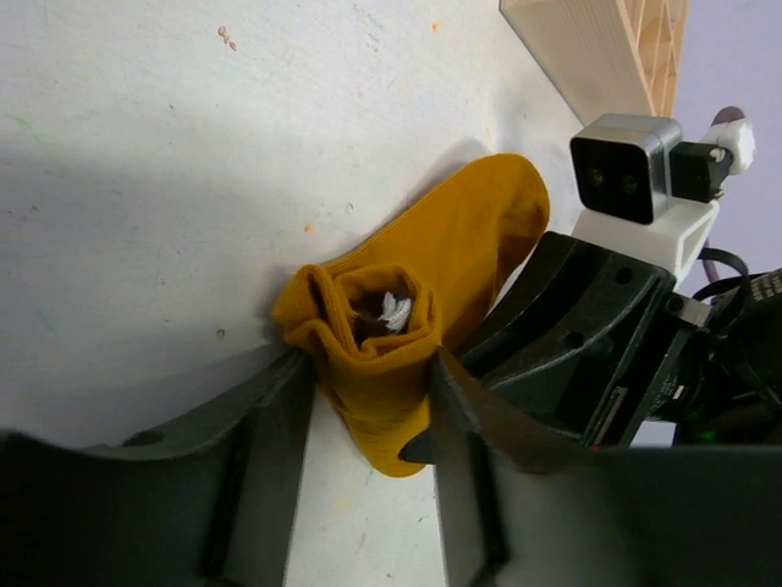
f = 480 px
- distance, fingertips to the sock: 0.081 m.
